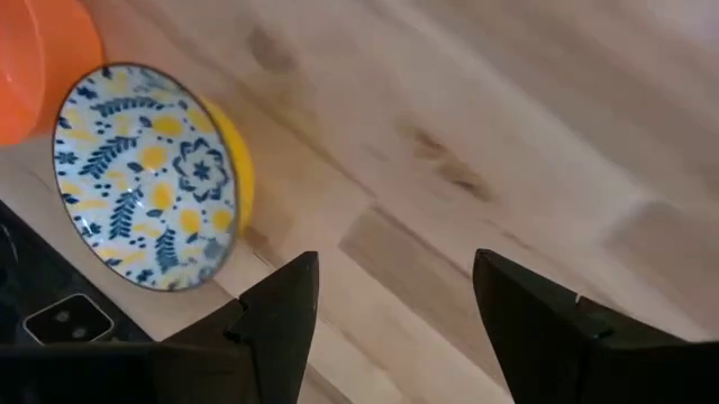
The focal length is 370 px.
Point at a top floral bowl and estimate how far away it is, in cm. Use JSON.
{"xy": [146, 173], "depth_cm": 23.5}
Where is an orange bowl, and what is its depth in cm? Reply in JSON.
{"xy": [51, 48], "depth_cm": 20.2}
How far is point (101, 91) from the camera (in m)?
0.190
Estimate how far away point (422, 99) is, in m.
0.189
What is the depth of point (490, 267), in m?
0.092
